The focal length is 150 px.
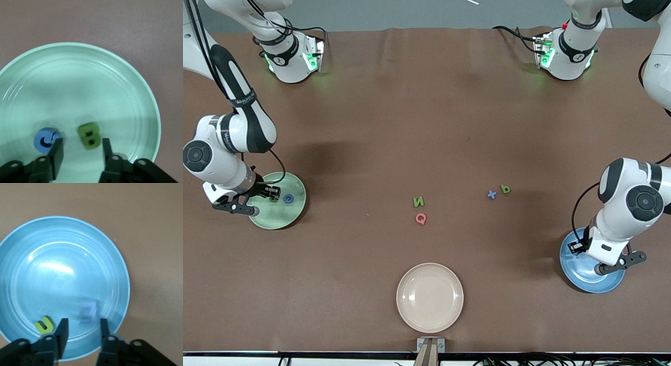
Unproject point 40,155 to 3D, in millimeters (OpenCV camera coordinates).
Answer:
(-64, 81, 186)

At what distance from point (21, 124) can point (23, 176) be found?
0.085 m

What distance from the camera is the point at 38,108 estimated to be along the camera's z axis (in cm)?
17.5

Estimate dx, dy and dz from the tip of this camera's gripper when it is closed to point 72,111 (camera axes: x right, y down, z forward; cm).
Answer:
(-1.2, -3.7, 1.3)

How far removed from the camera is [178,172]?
195mm

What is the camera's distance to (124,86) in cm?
16.6

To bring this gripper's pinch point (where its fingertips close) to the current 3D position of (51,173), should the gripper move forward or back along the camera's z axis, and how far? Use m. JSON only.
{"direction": "back", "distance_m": 0.048}

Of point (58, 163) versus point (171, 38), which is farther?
point (171, 38)

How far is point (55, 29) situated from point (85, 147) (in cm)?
13.9

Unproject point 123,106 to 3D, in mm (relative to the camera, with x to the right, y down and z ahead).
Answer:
(38, 18, 174)

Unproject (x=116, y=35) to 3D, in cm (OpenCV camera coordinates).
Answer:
(2.7, -6.2, 16.5)

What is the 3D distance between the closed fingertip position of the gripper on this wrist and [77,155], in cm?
3.2

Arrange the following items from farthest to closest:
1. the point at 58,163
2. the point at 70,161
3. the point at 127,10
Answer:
1. the point at 70,161
2. the point at 127,10
3. the point at 58,163

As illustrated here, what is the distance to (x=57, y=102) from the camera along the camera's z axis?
0.174 metres

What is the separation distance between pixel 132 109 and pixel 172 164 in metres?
0.100

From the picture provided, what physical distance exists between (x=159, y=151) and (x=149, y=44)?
0.446 feet

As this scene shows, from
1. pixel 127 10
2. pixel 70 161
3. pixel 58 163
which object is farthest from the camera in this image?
pixel 70 161

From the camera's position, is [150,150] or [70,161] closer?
[150,150]

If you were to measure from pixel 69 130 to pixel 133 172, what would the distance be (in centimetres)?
9.6

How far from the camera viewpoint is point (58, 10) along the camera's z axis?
0.160 metres

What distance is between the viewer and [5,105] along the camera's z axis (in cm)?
16.8

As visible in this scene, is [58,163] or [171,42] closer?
[58,163]

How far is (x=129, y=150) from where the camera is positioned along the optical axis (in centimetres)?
18.1

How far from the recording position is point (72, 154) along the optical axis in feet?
0.609

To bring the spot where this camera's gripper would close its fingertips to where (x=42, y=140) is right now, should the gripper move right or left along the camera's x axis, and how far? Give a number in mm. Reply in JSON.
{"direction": "left", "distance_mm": 50}

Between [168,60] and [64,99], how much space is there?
12.9cm

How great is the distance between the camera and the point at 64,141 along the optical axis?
183 mm
